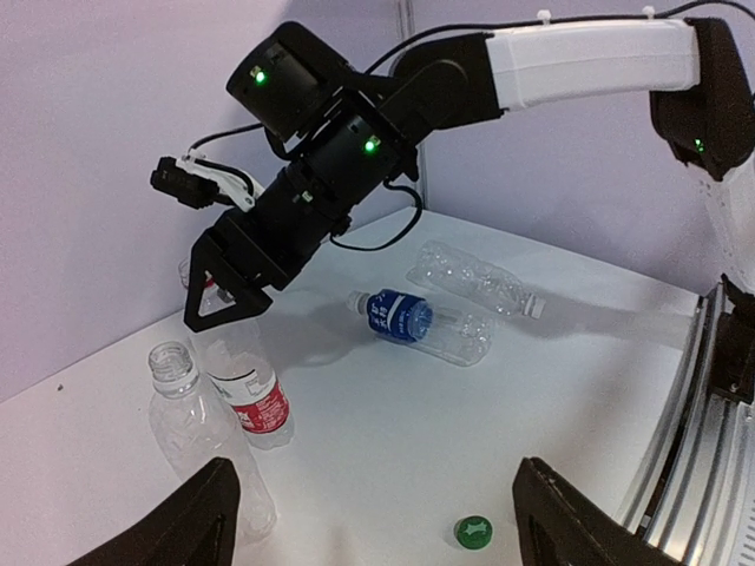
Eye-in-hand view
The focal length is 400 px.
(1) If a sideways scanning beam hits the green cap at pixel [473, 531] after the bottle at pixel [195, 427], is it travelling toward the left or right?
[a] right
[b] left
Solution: a
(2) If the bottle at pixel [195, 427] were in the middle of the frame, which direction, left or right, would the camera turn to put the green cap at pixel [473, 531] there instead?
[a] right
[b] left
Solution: a
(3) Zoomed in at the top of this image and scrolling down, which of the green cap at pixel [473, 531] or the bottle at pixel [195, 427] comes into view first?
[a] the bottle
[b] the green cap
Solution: a
